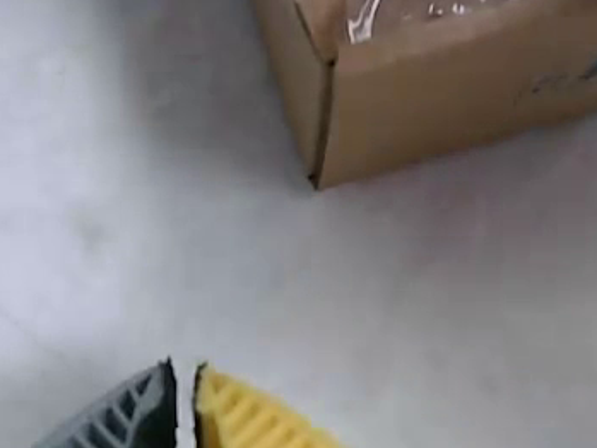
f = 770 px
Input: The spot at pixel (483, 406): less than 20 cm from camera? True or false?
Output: true
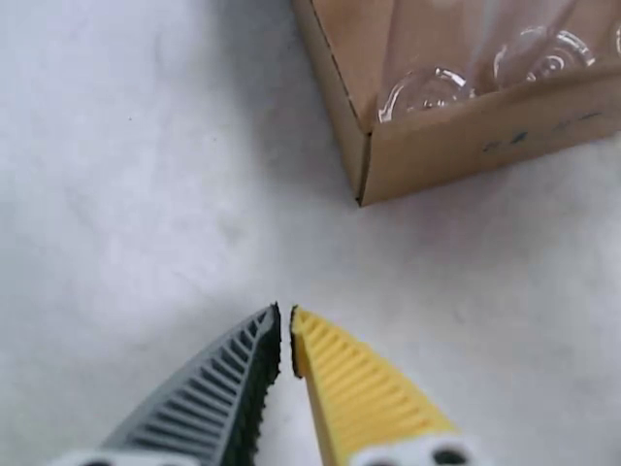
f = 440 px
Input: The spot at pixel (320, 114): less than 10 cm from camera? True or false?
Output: false
